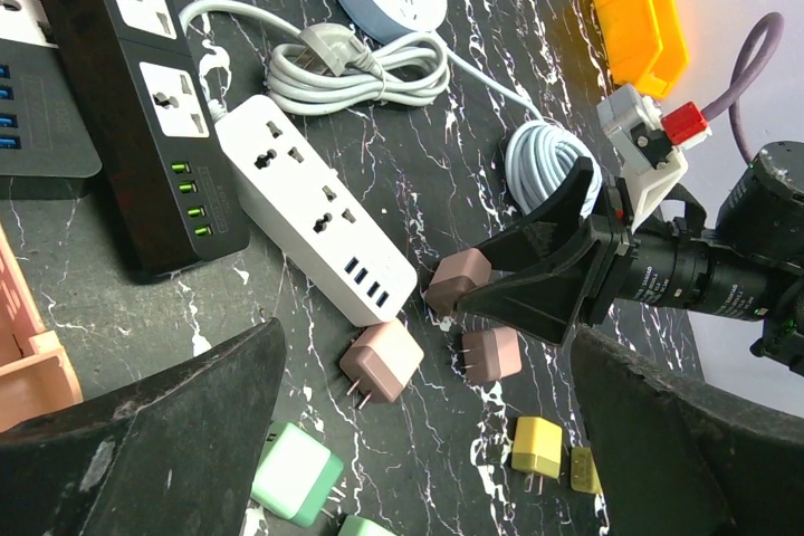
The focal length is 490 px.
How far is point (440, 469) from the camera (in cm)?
36.6
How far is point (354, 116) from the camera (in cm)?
36.8
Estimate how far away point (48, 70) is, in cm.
21.3
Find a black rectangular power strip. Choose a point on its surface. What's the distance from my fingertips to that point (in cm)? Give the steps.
Where the fingertips would meet: at (423, 330), depth ≈ 14.9 cm
Black rectangular power strip: at (122, 49), depth ≈ 20.8 cm
Ahead = object depth - fingertip depth = 20.8 - 14.9 = 5.9 cm
Right of the fingertips ≈ -13.2 cm
Down from the fingertips ≈ -11.5 cm
Distance = √(ahead² + right² + down²) = √(5.9² + (-13.2)² + (-11.5)²) = 18.5 cm
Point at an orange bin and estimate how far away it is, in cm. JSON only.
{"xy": [648, 58], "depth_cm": 67.6}
